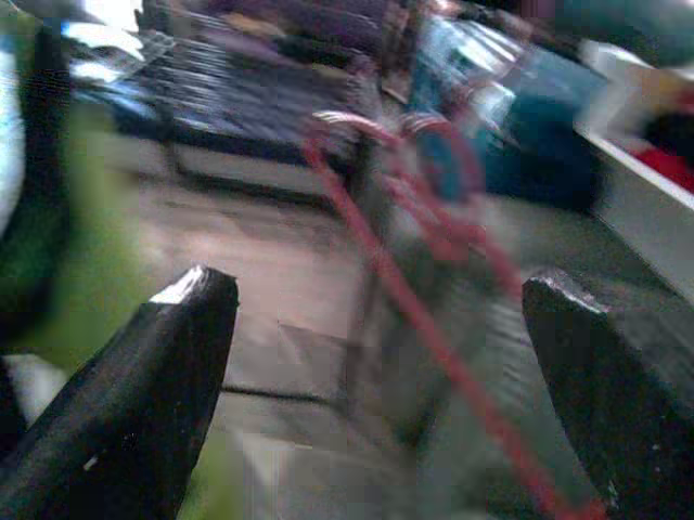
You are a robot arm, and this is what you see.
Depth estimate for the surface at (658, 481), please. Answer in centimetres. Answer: 6.2 centimetres
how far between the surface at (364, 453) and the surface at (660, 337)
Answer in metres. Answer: 0.886 metres
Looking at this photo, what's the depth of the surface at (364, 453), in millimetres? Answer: 867 millimetres
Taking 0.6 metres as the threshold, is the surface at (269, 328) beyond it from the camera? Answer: yes
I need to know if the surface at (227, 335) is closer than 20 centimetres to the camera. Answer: yes
